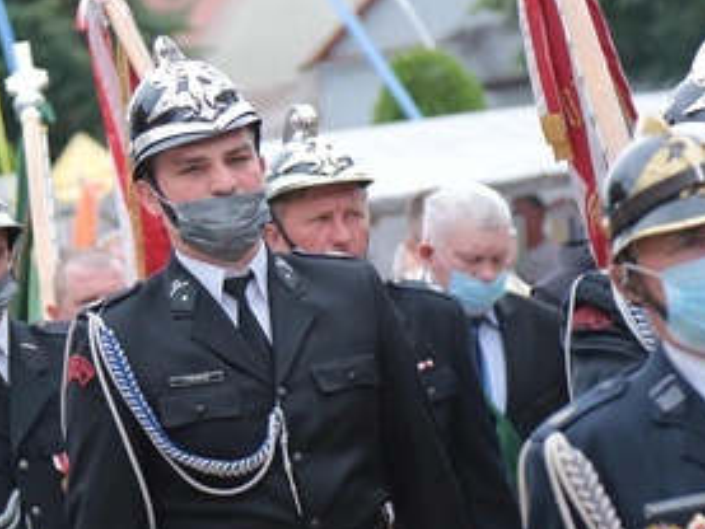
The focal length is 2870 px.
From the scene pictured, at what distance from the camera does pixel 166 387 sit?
6.01 m

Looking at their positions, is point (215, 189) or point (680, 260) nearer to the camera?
point (680, 260)

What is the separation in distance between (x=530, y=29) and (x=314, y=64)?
150ft

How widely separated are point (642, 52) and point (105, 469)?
35.6 m

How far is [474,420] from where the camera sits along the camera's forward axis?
7.08 meters

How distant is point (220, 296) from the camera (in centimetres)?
613

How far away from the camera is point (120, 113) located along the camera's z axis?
9.43m

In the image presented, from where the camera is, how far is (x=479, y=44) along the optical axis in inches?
2018

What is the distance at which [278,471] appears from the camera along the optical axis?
19.6 ft

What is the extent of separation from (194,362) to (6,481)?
53.8 inches

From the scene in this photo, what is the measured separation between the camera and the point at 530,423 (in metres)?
8.86

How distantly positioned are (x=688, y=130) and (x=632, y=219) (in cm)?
26

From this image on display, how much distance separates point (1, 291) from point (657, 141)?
3.20 metres

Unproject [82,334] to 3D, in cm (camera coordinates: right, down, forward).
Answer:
(-58, 15, 617)

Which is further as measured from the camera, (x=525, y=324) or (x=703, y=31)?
(x=703, y=31)

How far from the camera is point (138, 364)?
604 centimetres

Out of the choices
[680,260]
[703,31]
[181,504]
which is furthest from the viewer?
[703,31]

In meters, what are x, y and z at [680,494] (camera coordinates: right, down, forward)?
(0.51, 0.36, 4.47)

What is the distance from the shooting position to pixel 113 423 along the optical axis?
600cm

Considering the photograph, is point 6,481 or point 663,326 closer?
point 663,326

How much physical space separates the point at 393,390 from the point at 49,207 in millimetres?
3482

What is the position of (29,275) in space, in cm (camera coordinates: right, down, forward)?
(-121, 4, 1073)

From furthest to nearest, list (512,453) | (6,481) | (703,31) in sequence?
(703,31) > (512,453) > (6,481)
